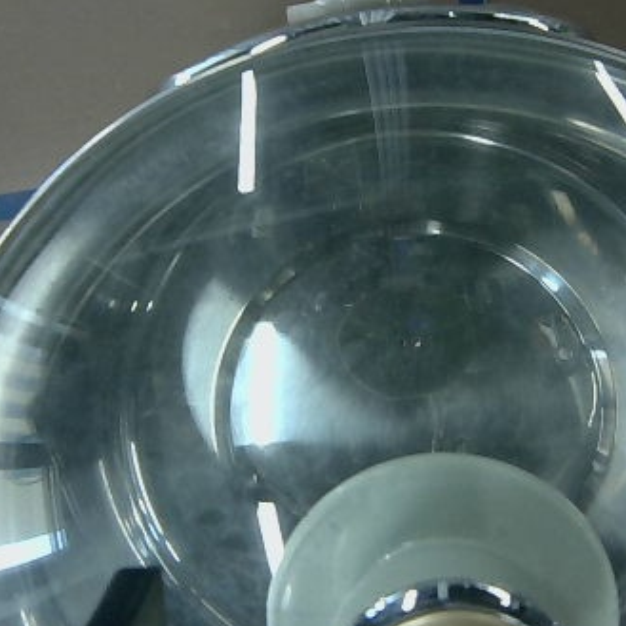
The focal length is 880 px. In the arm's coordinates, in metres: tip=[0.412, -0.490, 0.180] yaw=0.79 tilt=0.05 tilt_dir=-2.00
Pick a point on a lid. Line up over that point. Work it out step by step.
Lid: pixel (387, 234)
Going straight down, the gripper lands at: (426, 579)
Gap right in the image ≈ -0.008 m
Gap up in the image ≈ 0.054 m
Image right, in the arm's axes = (cos(yaw), sin(yaw)) = (cos(0.79), sin(0.79)) = (0.704, 0.710)
Image up, in the arm's axes = (-sin(yaw), cos(yaw)) = (-0.710, 0.704)
Move = gap right × image right + gap up × image up = -0.008 × (0.704, 0.710) + 0.054 × (-0.710, 0.704) = (-0.044, 0.032) m
Goal = tip + move = (0.412, -0.490) + (-0.044, 0.032) = (0.368, -0.458) m
Length of the move = √((-0.044)² + 0.032²) = 0.054 m
Lined up already (within 0.02 m)? 0.054 ≥ 0.02, so no
